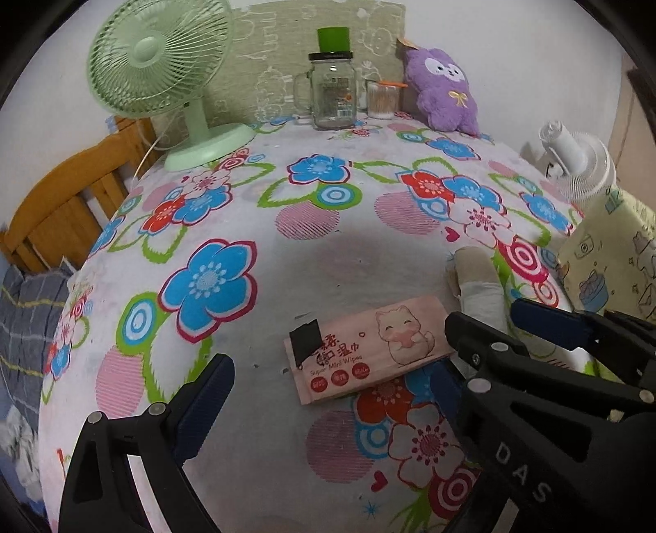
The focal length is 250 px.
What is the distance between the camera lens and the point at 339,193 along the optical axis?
22.9 cm

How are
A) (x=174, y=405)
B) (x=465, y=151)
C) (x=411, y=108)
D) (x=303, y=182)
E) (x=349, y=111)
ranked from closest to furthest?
(x=174, y=405) < (x=303, y=182) < (x=465, y=151) < (x=349, y=111) < (x=411, y=108)

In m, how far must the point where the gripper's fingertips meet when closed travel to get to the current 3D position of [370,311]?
0.032

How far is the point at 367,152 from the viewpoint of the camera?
0.957 ft

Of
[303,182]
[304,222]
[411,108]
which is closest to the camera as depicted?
[304,222]

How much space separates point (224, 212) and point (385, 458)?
0.238 m

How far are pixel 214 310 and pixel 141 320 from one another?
68mm

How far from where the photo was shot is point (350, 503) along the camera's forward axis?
0.085 meters

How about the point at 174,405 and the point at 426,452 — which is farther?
the point at 426,452

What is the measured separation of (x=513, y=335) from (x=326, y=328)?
0.397 ft

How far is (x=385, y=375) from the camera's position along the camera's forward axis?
0.377 ft

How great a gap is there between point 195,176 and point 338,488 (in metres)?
0.376

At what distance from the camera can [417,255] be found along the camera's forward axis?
175 millimetres

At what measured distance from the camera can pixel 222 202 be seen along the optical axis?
0.237 meters

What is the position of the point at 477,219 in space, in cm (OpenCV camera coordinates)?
(13.6, -6.2, 20.1)

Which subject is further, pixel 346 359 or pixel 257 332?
pixel 257 332

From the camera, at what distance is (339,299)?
15.6 cm

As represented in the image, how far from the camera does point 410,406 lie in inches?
4.46

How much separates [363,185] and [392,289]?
0.422 feet

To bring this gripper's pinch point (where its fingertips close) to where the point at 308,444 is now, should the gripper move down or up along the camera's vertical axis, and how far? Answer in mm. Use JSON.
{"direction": "down", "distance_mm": 41}

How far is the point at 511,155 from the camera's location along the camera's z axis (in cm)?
32.5

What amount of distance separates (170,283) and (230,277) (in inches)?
2.20

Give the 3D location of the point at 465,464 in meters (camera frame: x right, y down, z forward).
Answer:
(0.067, 0.089, 0.090)

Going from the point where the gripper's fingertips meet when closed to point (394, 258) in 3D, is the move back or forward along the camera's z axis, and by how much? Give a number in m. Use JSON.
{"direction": "forward", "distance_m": 0.044}

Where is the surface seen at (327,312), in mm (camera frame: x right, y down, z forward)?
(-2, 15, 150)

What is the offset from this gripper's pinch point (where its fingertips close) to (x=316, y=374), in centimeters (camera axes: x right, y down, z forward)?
(-0.7, 0.9, -1.0)
